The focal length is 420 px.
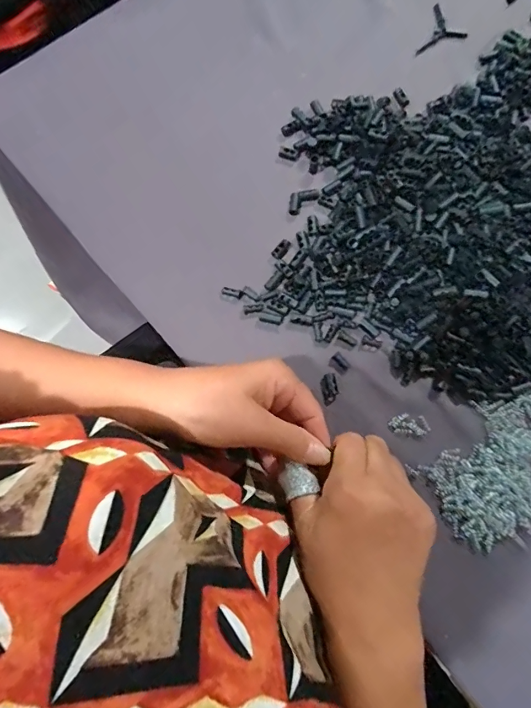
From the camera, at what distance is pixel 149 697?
17.0 cm

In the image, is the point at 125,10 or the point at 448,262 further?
the point at 125,10

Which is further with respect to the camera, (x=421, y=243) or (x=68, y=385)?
(x=421, y=243)

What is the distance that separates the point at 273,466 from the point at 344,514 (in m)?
0.078

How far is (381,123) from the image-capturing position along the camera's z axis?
384 mm

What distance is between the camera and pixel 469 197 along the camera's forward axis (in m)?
0.365

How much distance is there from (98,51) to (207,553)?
0.510 m

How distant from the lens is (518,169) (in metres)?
0.386

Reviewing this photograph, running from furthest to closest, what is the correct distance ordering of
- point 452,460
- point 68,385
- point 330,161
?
point 330,161, point 452,460, point 68,385

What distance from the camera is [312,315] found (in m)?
0.362

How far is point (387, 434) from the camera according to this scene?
343 millimetres

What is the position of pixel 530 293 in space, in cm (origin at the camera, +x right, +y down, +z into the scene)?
(22.5, -5.2, 35.2)

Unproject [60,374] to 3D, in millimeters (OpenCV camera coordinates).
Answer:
(-140, 14, 287)

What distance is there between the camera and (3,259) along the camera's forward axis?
1237mm

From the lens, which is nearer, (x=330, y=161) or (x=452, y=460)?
(x=452, y=460)

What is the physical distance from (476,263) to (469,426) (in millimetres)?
136

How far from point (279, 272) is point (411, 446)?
184mm

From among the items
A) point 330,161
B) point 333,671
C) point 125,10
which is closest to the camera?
point 333,671

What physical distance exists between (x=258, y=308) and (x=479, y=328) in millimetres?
186

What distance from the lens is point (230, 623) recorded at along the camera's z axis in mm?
203

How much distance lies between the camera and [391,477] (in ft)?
0.900

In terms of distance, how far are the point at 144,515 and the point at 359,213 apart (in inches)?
11.16

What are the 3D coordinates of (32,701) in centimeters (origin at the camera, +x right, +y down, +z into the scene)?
(-8.2, 12.2, 14.7)
